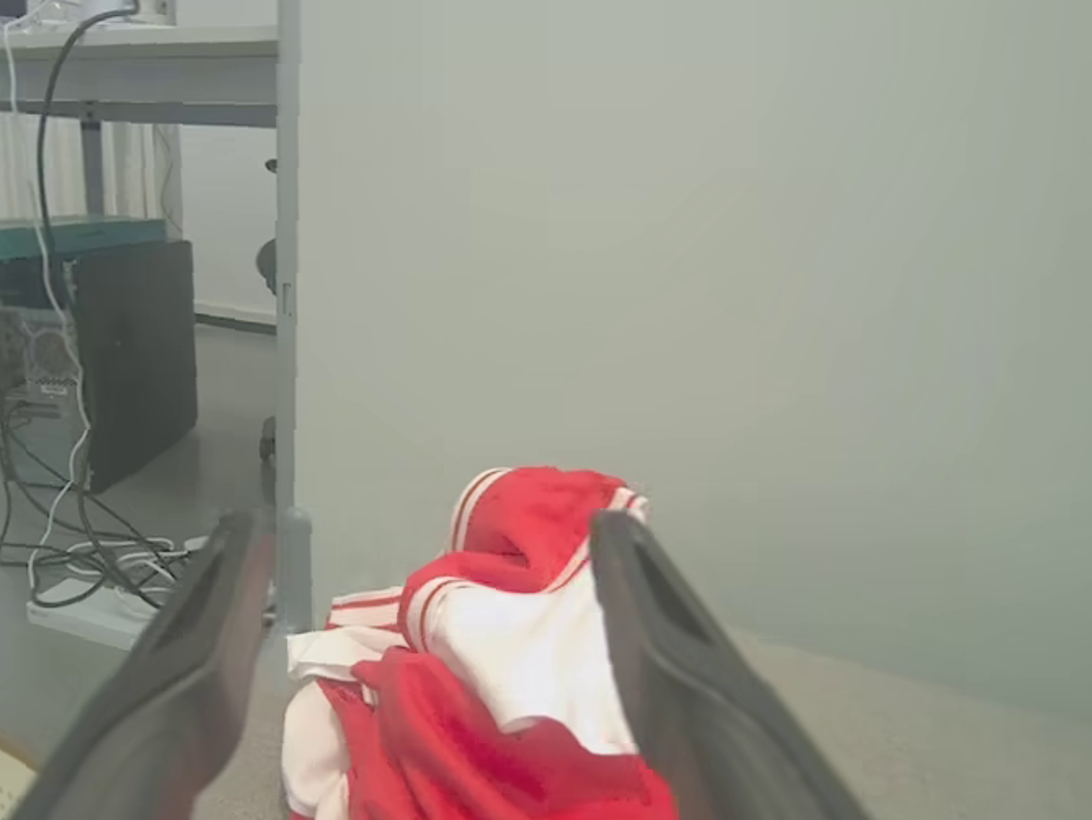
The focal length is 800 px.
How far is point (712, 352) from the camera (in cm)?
69.3
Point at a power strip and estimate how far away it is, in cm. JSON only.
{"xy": [106, 619], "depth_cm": 105.4}
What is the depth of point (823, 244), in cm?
63.8
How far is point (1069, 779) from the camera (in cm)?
36.1
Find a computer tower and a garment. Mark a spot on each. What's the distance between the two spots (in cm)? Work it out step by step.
Computer tower: pixel (121, 285), depth ≈ 149.5 cm
Garment: pixel (483, 812), depth ≈ 23.8 cm
Offset across the image ≈ 76.7 cm
Depth offset = 149.5 - 23.8 = 125.7 cm
Total distance = √(offset across the image² + depth offset²) = √(76.7² + 125.7²) = 147.3 cm
